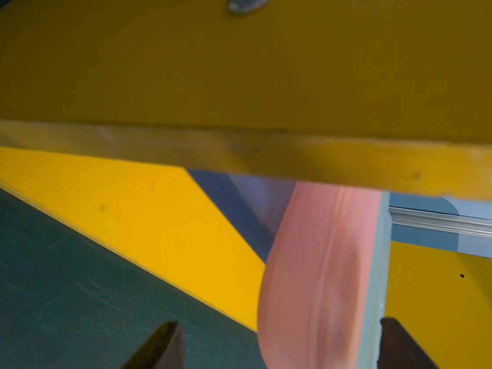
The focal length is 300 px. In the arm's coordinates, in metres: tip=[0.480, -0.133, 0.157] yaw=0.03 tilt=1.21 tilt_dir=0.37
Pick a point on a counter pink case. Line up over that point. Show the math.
Counter pink case: at (321, 317)
Going straight down, the gripper lands at: (282, 324)
Offset right in the image: about -0.010 m (as if seen from straight overhead; perspective puts the point's pixel right of the landing spot)
Offset up in the image: about 0.012 m
Image right, in the arm's axes = (cos(yaw), sin(yaw)) = (cos(0.03), sin(0.03)) = (1.000, 0.030)
Image up, in the arm's axes = (-sin(yaw), cos(yaw)) = (-0.030, 1.000)
Move = offset right * image right + offset up * image up = -0.010 * (1.000, 0.030) + 0.012 * (-0.030, 1.000) = (-0.010, 0.012) m
Target = tip + move = (0.480, -0.133) + (-0.010, 0.012) = (0.470, -0.121) m
Length of the move = sqrt((-0.010)^2 + 0.012^2) = 0.016 m
Lined up to begin with (within 0.02 m)? 0.016 < 0.02, so yes
